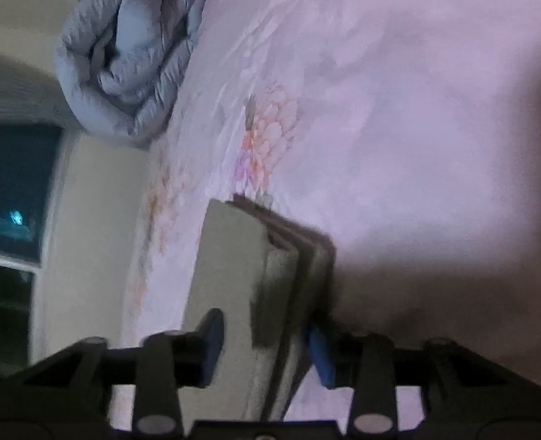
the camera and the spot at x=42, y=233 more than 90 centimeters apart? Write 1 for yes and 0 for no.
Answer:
1
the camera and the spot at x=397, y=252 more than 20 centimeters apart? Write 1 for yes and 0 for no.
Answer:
0
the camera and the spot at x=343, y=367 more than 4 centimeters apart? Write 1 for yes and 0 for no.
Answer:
1
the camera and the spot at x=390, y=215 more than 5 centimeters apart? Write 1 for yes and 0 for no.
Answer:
1
